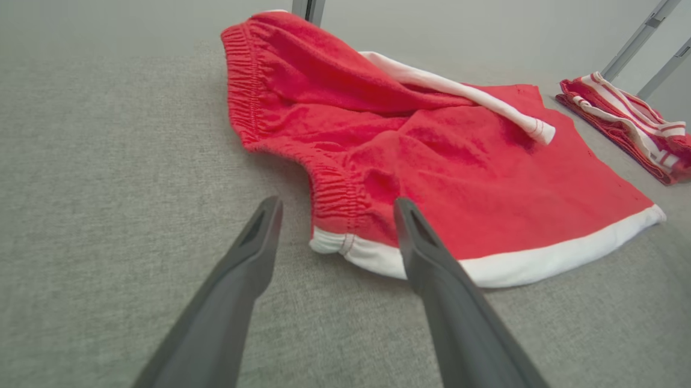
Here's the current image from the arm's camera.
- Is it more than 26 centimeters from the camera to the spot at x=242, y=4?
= yes
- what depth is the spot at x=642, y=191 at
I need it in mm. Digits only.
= 267
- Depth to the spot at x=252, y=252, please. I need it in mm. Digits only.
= 79
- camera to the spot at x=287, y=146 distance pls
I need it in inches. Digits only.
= 5.9
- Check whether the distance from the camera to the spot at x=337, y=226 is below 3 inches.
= no
